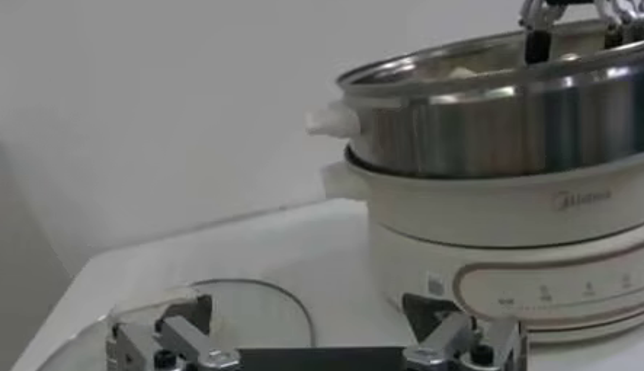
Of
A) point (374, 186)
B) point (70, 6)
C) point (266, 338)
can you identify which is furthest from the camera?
point (70, 6)

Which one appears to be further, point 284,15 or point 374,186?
point 284,15

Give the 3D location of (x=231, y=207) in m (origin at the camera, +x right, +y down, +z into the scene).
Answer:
(-0.151, 0.036, 0.787)

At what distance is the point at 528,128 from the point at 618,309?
15.0 cm

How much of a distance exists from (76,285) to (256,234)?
10.63 inches

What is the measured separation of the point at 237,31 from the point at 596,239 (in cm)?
55.5

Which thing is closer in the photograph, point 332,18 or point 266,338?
point 266,338

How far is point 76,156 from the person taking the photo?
726 mm

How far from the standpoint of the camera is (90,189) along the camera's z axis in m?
0.743

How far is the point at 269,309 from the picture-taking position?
0.505 metres

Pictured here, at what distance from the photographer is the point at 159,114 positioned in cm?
72.9

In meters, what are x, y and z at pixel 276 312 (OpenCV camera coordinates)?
(-0.048, 0.132, 0.497)

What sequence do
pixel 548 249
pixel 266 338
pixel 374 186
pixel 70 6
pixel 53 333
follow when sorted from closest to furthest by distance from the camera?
pixel 548 249, pixel 374 186, pixel 266 338, pixel 53 333, pixel 70 6

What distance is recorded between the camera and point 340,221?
0.706 metres

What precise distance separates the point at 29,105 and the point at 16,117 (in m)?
0.028

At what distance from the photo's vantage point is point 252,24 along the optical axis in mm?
715

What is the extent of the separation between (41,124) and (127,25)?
0.204 m

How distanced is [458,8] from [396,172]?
478mm

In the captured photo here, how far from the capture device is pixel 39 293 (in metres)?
0.777

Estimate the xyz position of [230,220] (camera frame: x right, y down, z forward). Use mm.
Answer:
(-155, 59, 791)

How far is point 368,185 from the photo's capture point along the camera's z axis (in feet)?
1.376

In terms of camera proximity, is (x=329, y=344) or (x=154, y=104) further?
(x=154, y=104)

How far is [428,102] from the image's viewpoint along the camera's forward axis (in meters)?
0.345
